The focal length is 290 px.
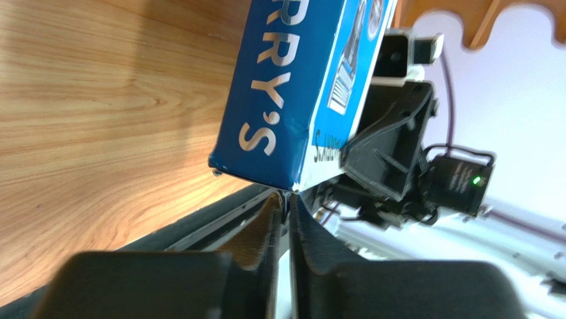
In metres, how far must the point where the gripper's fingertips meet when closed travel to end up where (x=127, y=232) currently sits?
0.09

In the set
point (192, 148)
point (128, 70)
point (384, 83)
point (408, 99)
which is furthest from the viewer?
point (384, 83)

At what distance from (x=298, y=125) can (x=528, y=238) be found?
362mm

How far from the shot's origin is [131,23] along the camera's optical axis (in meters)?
0.12

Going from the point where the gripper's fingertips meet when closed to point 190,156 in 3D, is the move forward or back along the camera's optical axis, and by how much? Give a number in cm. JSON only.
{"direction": "forward", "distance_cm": 3.1}

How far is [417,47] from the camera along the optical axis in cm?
26.5

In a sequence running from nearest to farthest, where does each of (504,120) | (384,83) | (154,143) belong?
1. (154,143)
2. (384,83)
3. (504,120)

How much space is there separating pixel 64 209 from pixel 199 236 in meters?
0.12

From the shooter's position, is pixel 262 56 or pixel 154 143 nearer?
pixel 262 56

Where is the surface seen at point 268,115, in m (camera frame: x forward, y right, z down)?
(0.116, -0.008, -0.019)

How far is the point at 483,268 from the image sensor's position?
1.27 inches

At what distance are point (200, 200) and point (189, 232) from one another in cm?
3.3

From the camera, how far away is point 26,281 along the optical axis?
11.7 cm

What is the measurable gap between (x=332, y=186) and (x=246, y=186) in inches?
11.45

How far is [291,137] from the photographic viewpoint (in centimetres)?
11.4

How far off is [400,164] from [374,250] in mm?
705

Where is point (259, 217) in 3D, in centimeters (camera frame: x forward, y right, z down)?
(10.6, -1.0, 2.0)

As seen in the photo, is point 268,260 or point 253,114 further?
point 253,114

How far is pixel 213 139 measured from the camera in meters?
0.20

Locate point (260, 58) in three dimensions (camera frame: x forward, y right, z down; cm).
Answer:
(11.6, -1.1, -4.2)

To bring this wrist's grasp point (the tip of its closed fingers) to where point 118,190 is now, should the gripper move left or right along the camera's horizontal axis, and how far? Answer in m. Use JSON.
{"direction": "left", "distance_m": 0.083}

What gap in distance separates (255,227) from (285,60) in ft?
0.21

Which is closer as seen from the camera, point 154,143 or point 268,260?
point 268,260

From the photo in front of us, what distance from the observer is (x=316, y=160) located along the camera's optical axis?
12.9 centimetres

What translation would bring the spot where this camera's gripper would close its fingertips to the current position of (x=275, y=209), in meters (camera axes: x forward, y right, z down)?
(-0.033, -0.004, 0.000)

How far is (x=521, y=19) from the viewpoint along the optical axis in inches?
20.52

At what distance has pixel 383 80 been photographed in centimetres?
27.8
